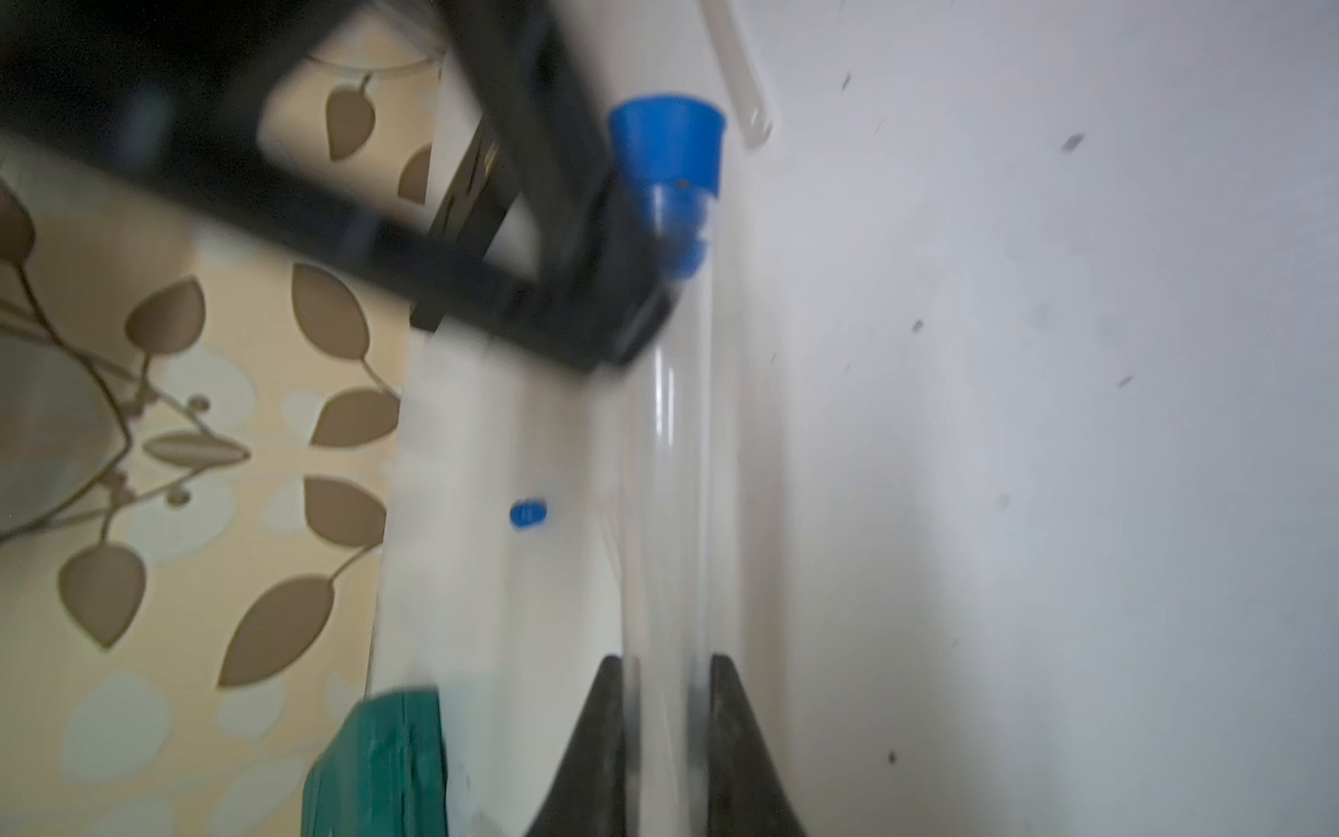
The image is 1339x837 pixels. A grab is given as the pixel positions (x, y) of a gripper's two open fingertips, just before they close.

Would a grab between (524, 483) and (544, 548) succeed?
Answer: Yes

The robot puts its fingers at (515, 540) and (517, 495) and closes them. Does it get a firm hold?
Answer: No

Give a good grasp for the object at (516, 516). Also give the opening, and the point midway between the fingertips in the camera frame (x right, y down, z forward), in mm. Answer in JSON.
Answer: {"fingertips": [[531, 546], [536, 484]], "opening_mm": 36, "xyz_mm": [-85, 58, 296]}

